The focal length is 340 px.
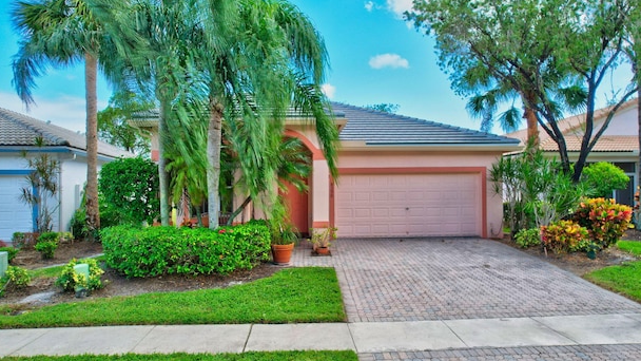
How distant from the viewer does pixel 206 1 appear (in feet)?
19.7

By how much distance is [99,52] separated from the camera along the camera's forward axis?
7.52 m

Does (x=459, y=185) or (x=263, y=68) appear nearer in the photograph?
(x=263, y=68)

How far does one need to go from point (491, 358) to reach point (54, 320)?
5.90 meters

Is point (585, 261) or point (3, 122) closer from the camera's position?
point (585, 261)

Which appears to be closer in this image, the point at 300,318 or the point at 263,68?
the point at 300,318

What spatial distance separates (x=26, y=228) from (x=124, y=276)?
6872mm

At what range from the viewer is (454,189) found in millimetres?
11813

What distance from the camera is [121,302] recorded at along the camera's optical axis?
5.61 m

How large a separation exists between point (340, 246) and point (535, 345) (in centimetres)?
644

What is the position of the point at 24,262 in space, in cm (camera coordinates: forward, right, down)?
(886, -769, 213)

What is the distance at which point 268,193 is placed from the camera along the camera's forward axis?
7.56 metres

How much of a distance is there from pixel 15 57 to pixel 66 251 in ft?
18.9

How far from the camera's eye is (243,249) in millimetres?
7180

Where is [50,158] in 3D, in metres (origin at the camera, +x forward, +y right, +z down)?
(11.14, -8.83, -0.70)

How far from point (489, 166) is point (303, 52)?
26.0 feet

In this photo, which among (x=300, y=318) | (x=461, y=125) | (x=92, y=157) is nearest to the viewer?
(x=300, y=318)

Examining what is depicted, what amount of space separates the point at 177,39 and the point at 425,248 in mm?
8240

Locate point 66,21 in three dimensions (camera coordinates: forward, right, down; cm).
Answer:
(839, -623, -390)

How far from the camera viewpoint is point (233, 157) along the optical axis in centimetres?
856

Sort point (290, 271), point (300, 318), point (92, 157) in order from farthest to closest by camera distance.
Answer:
point (92, 157) → point (290, 271) → point (300, 318)

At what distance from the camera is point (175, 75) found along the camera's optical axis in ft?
20.5

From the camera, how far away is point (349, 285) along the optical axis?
6.67 m
